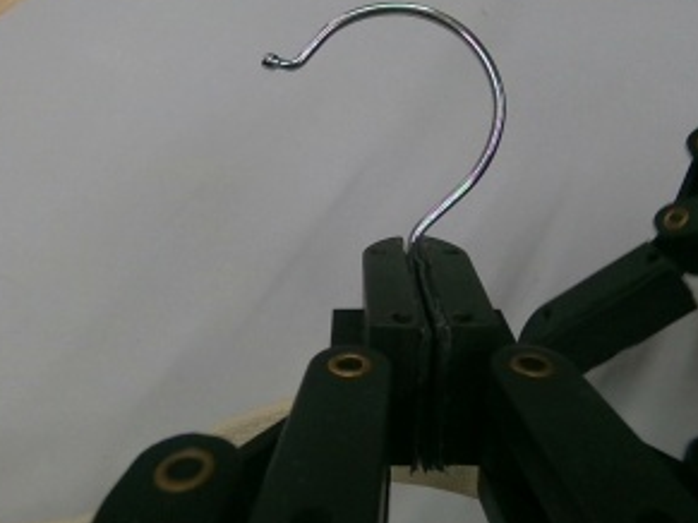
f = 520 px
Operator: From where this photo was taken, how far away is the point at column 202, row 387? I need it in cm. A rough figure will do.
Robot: 17 cm
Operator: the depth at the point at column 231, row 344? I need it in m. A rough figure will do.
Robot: 0.18 m
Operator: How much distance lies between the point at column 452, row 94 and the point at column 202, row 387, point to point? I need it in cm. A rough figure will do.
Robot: 16 cm
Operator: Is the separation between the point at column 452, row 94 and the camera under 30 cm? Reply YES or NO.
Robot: YES
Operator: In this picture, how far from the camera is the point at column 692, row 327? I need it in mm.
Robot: 170 mm
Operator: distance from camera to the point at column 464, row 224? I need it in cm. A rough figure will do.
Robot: 20 cm
